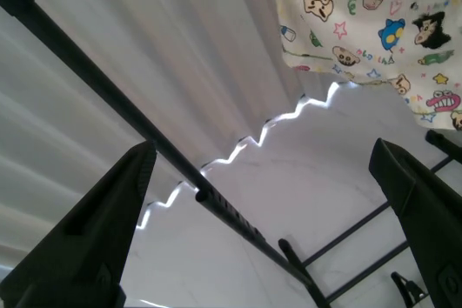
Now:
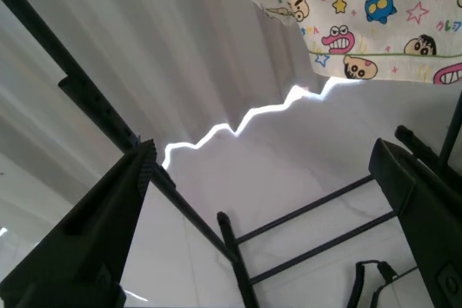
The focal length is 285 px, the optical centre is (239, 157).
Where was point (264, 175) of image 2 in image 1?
[311, 195]
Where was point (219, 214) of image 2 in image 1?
[280, 241]
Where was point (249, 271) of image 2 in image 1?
[322, 290]
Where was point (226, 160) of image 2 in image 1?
[270, 185]
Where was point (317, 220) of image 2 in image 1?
[373, 233]
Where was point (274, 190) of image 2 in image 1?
[325, 209]
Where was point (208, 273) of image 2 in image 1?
[285, 298]
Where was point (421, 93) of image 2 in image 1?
hidden
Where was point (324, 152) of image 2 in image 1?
[364, 165]
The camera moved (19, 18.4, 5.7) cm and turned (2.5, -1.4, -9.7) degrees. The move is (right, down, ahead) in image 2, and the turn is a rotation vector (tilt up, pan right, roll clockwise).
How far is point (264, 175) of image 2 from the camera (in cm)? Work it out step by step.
Same point in image 1: (311, 195)
Lens distortion: small
Without the rotation = (311, 195) rotated by (-2.5, 1.4, 9.7) degrees = (310, 220)
Parallax in x = 310 - 264 = 46 px
Pixels from centre = 310 - 239 = 71 px
Depth = (focal length * move right - pixels from centre * move ahead) / parallax = (285 * 19 - 71 * 5.7) / 46 = (5415 - 404.7) / 46 = 5010.3 / 46 = 108.9 cm
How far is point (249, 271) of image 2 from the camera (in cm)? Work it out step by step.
Same point in image 1: (322, 290)
Lens distortion: small
Without the rotation = (322, 290) rotated by (-2.5, 1.4, 9.7) degrees = (306, 320)
Parallax in x = 306 - 249 = 57 px
Pixels from centre = 306 - 239 = 67 px
Depth = (focal length * move right - pixels from centre * move ahead) / parallax = (285 * 19 - 67 * 5.7) / 57 = (5415 - 381.9) / 57 = 5033.1 / 57 = 88.3 cm
